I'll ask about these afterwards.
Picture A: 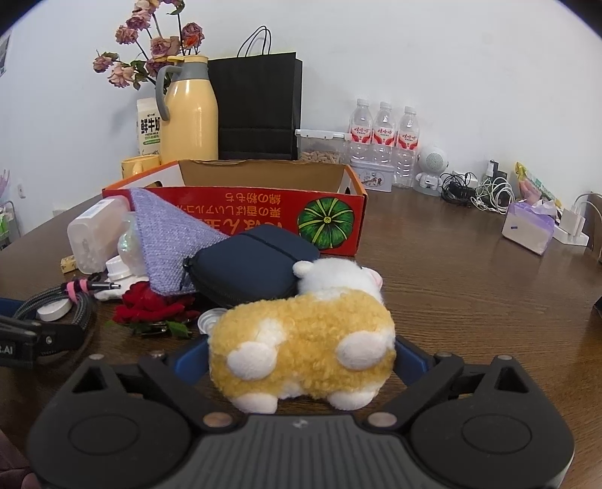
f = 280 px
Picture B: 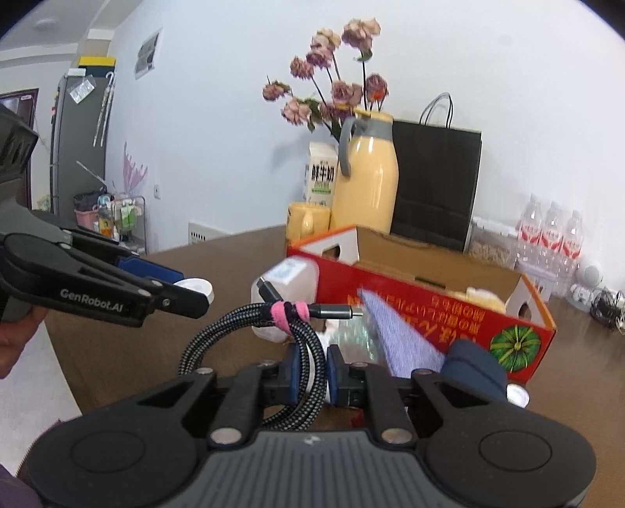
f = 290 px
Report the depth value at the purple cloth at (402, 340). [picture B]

~19.8 cm

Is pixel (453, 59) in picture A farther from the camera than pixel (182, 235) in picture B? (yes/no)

no

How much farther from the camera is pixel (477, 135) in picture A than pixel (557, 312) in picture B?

16.2 cm

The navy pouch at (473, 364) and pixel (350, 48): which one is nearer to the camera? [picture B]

the navy pouch at (473, 364)

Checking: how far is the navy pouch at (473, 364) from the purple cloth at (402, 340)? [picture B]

~7.3 cm

